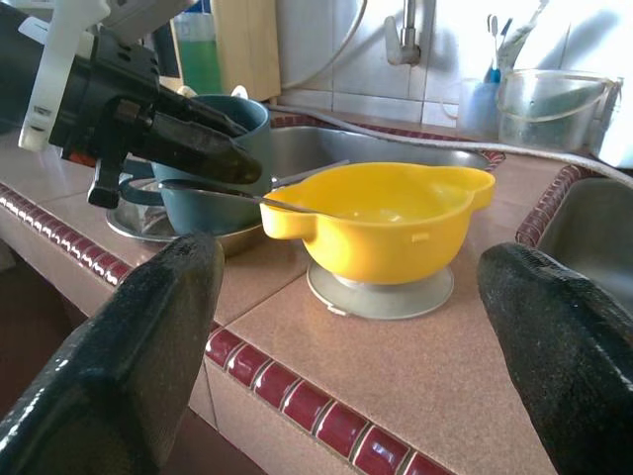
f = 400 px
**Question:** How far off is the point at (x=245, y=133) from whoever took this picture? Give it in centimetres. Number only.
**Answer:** 25.0

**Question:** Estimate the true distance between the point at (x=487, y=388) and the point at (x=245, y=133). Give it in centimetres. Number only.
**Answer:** 19.5

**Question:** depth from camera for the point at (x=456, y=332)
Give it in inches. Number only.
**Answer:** 8.6

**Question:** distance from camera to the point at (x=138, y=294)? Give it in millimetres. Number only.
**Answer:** 66

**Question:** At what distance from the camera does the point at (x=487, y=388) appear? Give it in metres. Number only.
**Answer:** 0.185

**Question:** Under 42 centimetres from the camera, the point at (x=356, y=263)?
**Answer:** Yes

